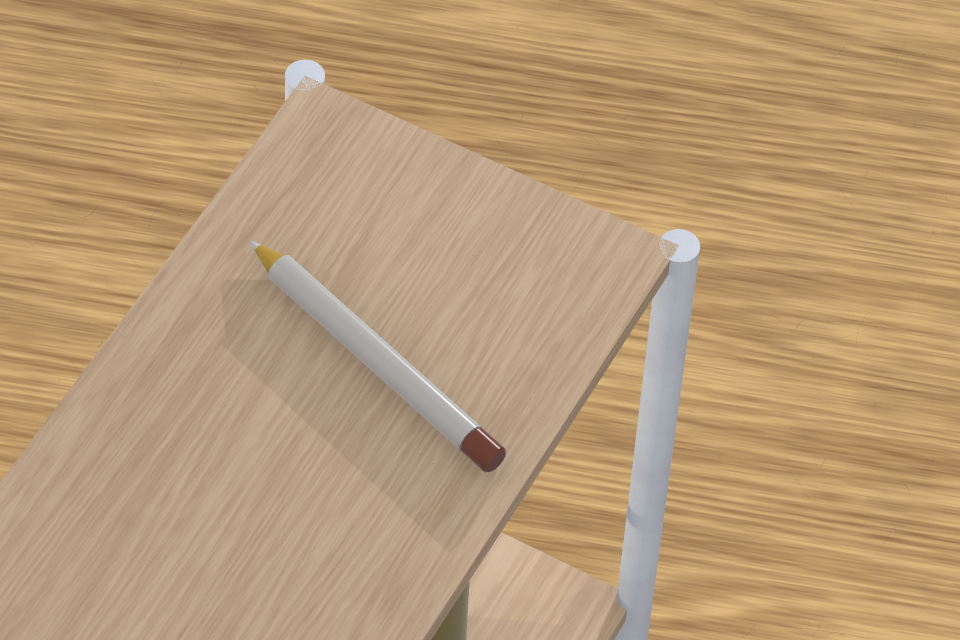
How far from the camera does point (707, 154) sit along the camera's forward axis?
333.8 centimetres

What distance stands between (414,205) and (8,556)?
0.784 ft

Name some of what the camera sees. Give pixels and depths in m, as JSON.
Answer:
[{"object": "marker", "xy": [382, 359], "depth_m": 1.563}]

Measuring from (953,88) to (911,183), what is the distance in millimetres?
116

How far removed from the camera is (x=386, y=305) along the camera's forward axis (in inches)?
62.76

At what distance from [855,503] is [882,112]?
412 millimetres

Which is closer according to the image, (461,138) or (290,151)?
(290,151)

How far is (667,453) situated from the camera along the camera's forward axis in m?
1.736

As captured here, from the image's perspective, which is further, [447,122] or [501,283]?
[447,122]

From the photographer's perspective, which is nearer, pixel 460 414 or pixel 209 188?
pixel 460 414

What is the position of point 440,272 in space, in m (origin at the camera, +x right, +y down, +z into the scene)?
(-0.017, -0.020, 1.605)

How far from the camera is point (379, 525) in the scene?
153.2 centimetres

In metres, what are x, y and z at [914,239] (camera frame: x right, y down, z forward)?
(0.374, -0.069, 3.292)

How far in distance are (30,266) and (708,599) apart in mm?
649

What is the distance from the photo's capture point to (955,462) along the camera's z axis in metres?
3.160

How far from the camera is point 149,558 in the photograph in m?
1.519

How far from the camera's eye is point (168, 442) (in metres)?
1.551

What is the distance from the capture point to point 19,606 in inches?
59.23
